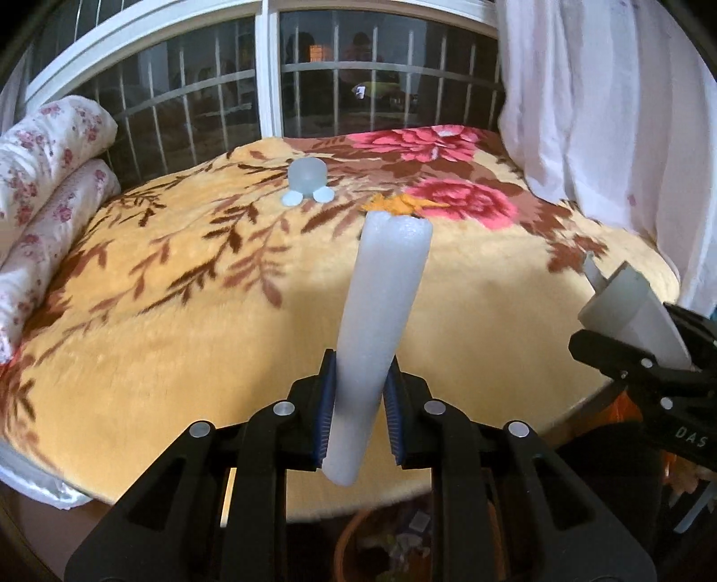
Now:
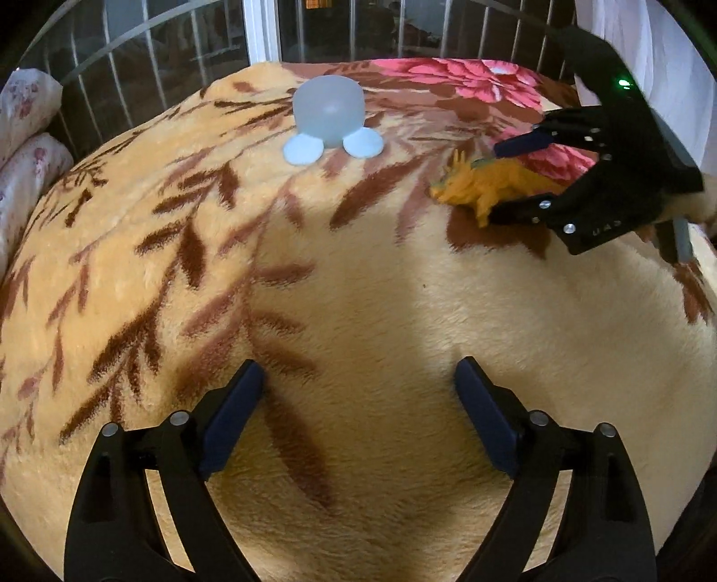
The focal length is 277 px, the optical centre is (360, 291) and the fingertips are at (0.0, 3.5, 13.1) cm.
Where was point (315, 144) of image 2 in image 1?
[298, 196]
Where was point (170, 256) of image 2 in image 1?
[223, 240]
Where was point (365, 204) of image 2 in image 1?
[319, 223]
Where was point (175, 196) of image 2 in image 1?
[222, 216]
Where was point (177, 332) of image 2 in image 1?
[225, 268]
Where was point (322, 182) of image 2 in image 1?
[300, 214]
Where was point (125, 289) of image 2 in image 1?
[195, 254]
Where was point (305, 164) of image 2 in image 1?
[292, 205]
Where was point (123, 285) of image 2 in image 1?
[194, 252]
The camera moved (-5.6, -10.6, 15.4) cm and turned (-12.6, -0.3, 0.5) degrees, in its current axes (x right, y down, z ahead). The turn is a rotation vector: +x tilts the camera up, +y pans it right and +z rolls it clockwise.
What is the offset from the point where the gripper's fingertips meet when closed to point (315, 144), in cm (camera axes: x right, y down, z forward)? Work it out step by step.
Same point in image 1: (298, 196)
Lens distortion: too large to triangulate
Estimated depth ≈ 19.2 cm
Right of the camera ≈ -3.5 cm
Down from the camera ≈ -11.5 cm
Offset = (right, down, depth) - fingertips = (-3.5, -11.5, 19.2) - (0.0, 3.5, 13.1) = (-3.5, -15.0, 6.1) cm
Between the fingers? no
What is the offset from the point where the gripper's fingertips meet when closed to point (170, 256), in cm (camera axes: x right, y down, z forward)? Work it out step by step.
Same point in image 1: (223, 240)
Lens distortion: large, but it mostly cancels out here
Without the rotation = (223, 240) rotated by (12.6, 0.3, -0.5) degrees = (215, 175)
Disparity in y = 175 - 256 = -81 px
Pixels from centre = 175 - 291 = -116 px
Depth = (focal length * move down - pixels from centre * move ahead) / disparity = (277 * (-10.6) - (-116) * 15.4) / (-81) = (-2936.2 - (-1786.4)) / (-81) = -1149.8 / (-81) = 14.2 cm
Right of the camera ≈ -11.9 cm
Down from the camera ≈ -2.2 cm
Offset = (right, down, depth) - fingertips = (-11.9, -2.2, 14.2) - (0.0, 3.5, 13.1) = (-11.9, -5.7, 1.1) cm
Between the fingers? no
